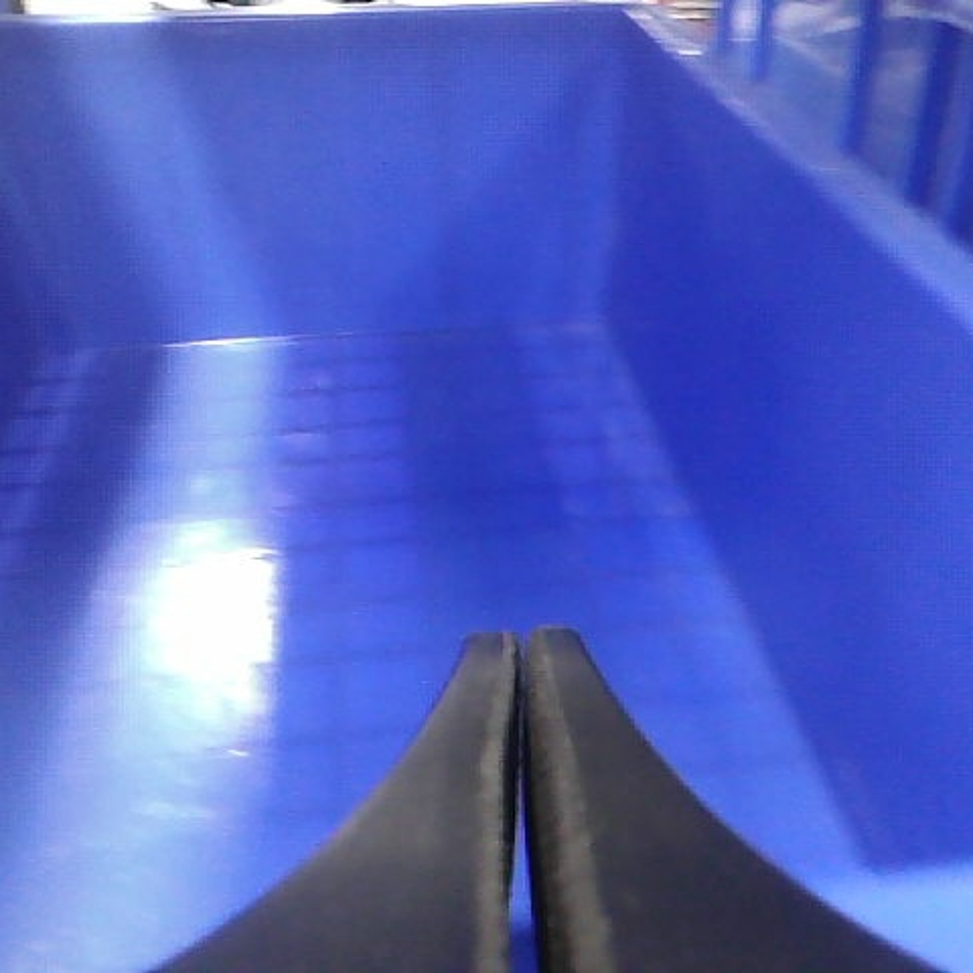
The blue bin is to the right of the end effector, true? Answer yes or no.

No

what's the forward distance to the blue bin from the fingertips along the approach axis

431 millimeters

